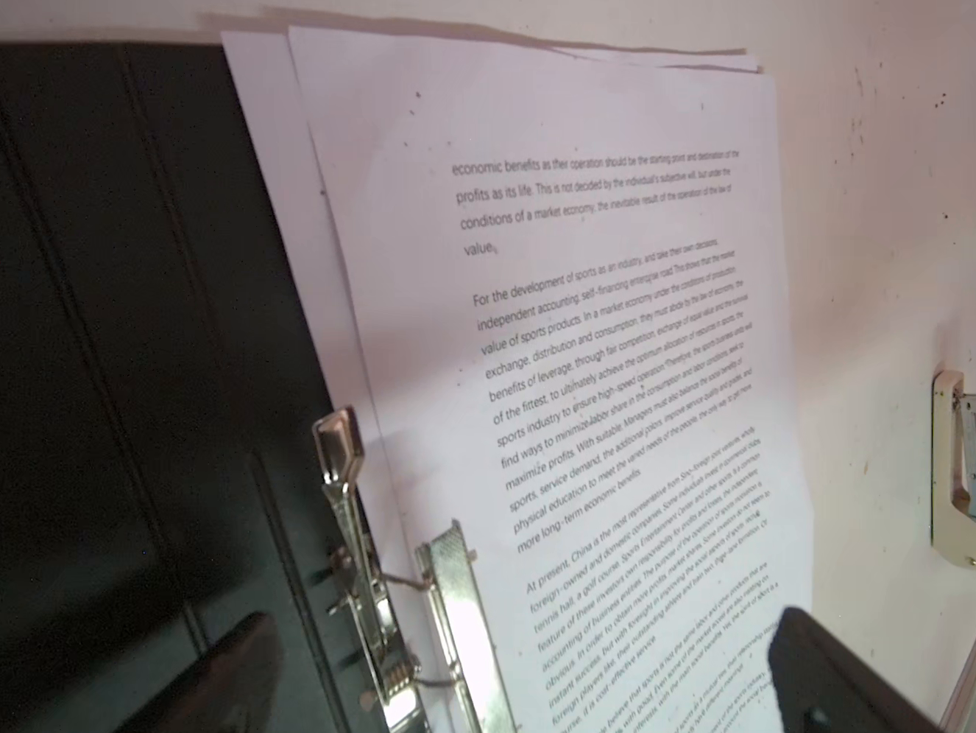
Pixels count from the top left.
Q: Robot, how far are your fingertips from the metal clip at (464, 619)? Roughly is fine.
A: 5 centimeters.
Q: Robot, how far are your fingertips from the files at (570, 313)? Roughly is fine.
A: 10 centimeters.
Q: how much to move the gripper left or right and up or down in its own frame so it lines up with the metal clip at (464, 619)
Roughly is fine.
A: Left by 1 centimeter; down by 4 centimeters.
